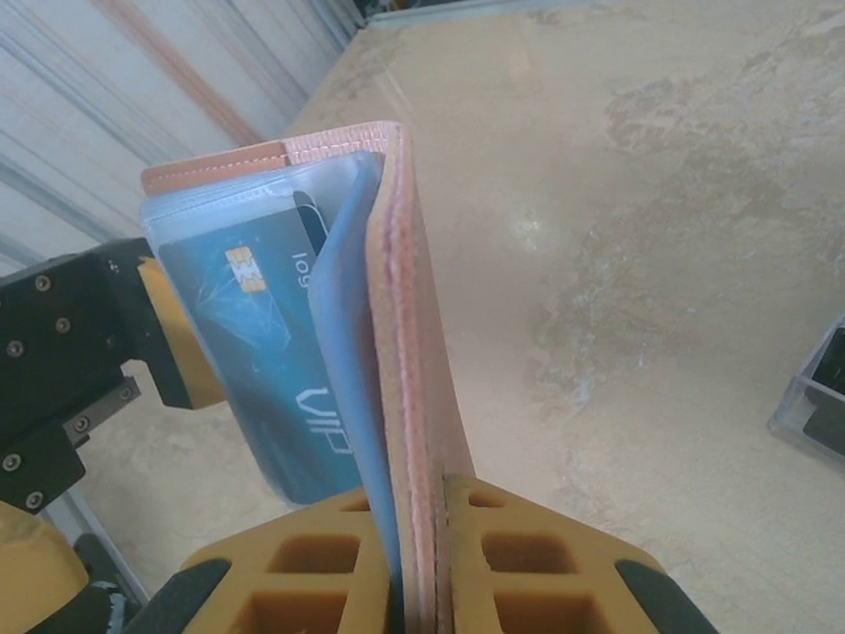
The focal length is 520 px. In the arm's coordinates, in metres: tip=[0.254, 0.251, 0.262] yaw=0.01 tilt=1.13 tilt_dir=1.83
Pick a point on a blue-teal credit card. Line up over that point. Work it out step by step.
Blue-teal credit card: at (284, 383)
Spot straight below the gripper: (638, 611)
Error right in the picture ≈ -0.041 m
Error up in the picture ≈ 0.034 m
Picture right, in the arm's axes = (cos(yaw), sin(yaw)) = (cos(0.01), sin(0.01)) = (1.000, 0.010)
Picture up, in the arm's axes = (-sin(yaw), cos(yaw)) = (-0.010, 1.000)
Move = error right × picture right + error up × picture up = -0.041 × (1.000, 0.010) + 0.034 × (-0.010, 1.000) = (-0.041, 0.034) m
Target = tip + move = (0.254, 0.251) + (-0.041, 0.034) = (0.213, 0.285) m
Length of the move = √((-0.041)² + 0.034²) = 0.053 m
Lined up before the move (within 0.02 m)? 0.053 ≥ 0.02, so no
